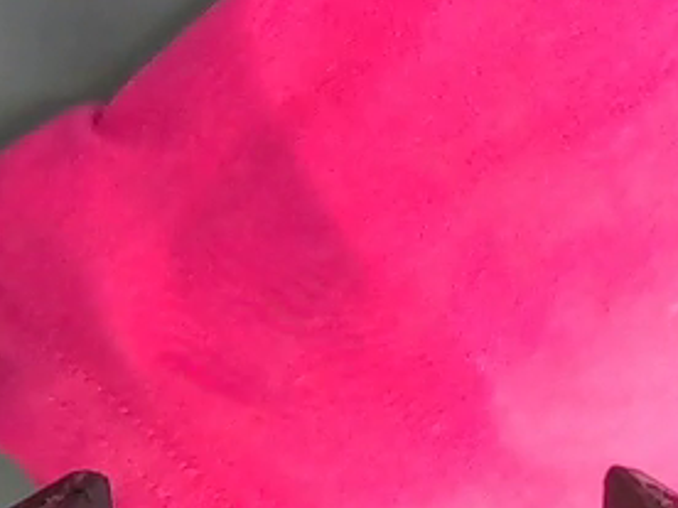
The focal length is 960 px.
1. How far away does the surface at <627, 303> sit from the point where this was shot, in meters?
0.171 m
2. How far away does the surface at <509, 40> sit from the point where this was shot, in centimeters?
15.0 cm
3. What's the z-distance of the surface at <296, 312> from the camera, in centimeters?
16.6 cm
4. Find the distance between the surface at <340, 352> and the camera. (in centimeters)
17.0 cm
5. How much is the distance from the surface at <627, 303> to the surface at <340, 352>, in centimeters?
5.2 cm
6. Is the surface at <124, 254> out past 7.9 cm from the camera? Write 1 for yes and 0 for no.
1
